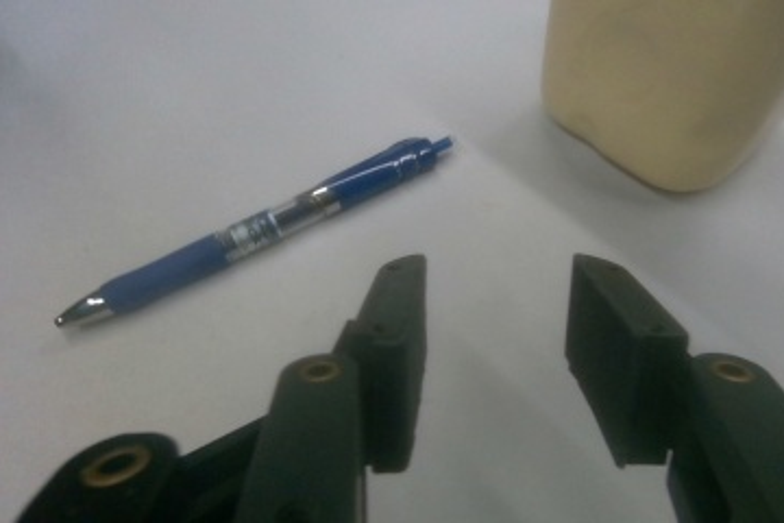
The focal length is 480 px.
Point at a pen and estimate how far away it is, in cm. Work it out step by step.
Position in the image: (397, 164)
Opposite edges: (59, 326), (450, 138)
Size in the image = sqrt((450 - 59)**2 + (326 - 138)**2) = 434 px
True size ~ 15.0 cm
Distance = focal length * true size / size in the image = 480 * 15.0 / 434 = 16.6 cm
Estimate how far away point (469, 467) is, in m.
0.134
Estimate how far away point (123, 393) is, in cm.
14.6
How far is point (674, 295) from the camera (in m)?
0.163
